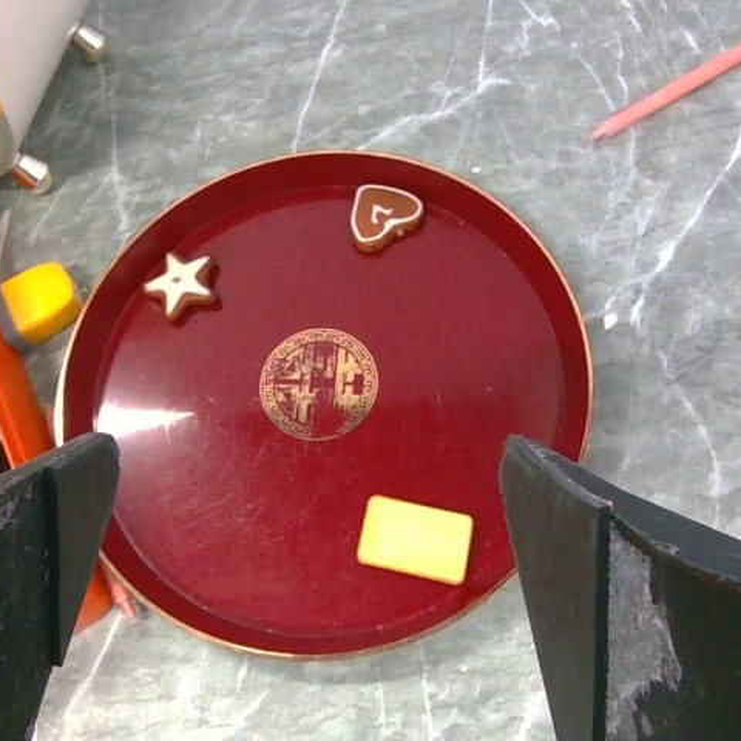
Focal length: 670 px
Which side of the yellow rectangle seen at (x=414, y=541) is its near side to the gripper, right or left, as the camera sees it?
Left.
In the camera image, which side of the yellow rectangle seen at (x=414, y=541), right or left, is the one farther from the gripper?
Right.
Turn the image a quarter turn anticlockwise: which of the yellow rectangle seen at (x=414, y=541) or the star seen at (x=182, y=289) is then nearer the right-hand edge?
The yellow rectangle.
